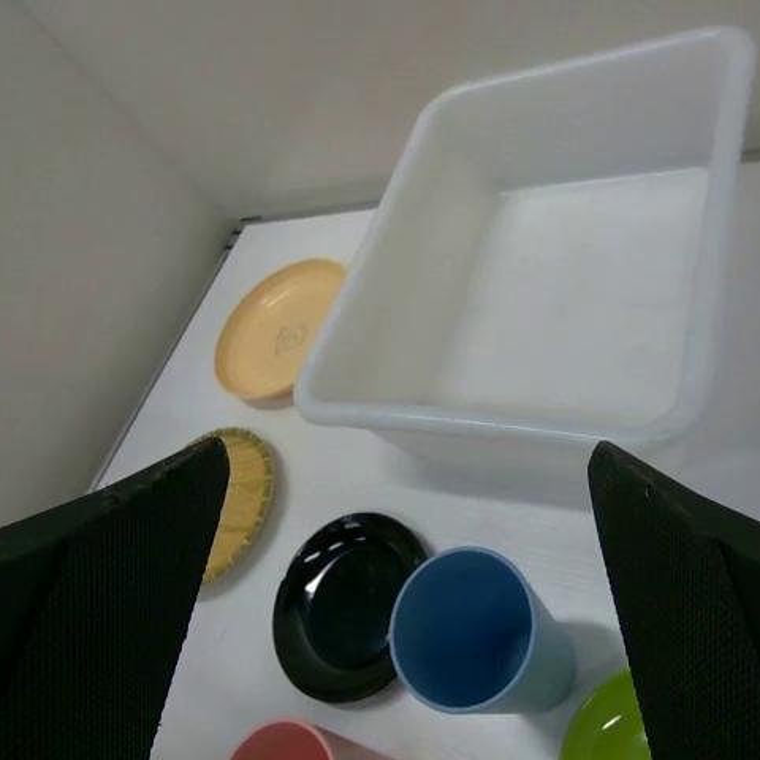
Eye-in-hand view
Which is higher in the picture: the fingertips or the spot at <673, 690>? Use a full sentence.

In the picture, the fingertips appear higher than the spot at <673, 690>.

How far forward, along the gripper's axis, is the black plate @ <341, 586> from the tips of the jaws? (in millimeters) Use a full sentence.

The axial distance from the jaws to the black plate @ <341, 586> is 118 millimeters.

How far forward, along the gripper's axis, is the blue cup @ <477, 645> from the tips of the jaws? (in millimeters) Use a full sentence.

The axial distance from the jaws to the blue cup @ <477, 645> is 46 millimeters.

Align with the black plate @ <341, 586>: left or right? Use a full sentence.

To grasp the black plate @ <341, 586>, the jaws have to slide left.

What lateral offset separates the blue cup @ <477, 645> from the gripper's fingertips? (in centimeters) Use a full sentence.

The lateral move that lines the hand up with the blue cup @ <477, 645> is 4 centimeters right.

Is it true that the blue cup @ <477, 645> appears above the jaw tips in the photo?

No.

